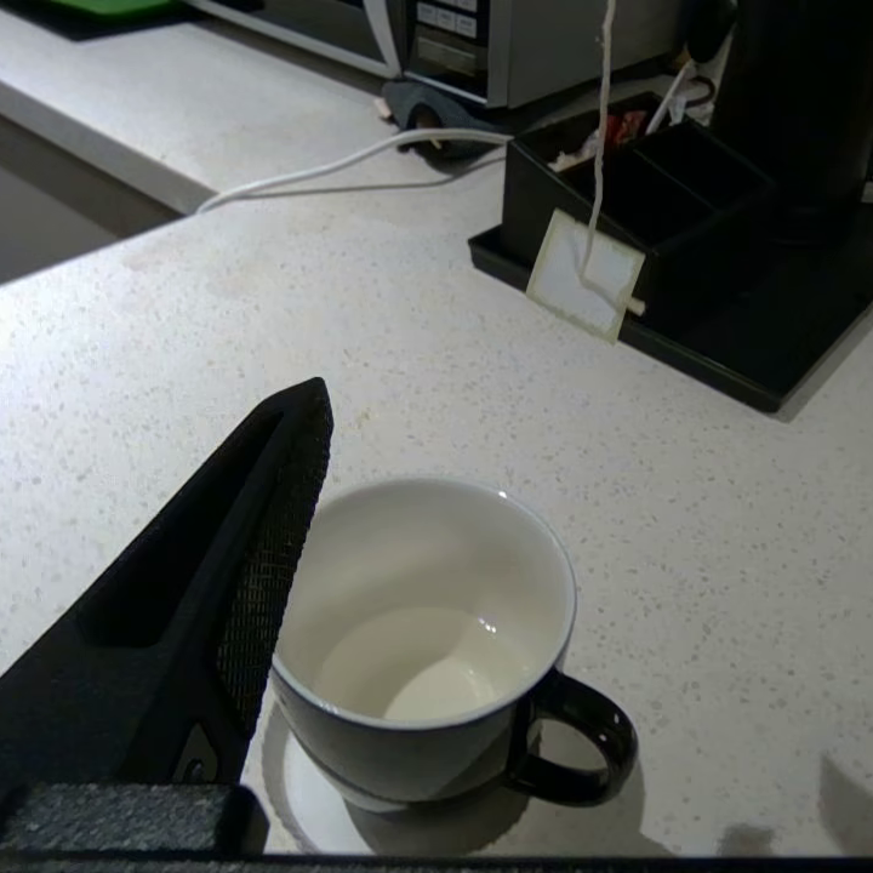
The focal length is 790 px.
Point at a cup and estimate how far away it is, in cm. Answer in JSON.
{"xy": [423, 683], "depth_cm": 29.0}
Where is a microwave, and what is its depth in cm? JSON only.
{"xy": [503, 52], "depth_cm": 65.5}
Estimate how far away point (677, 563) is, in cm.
36.9
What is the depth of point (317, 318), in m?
0.49
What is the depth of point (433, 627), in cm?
29.3
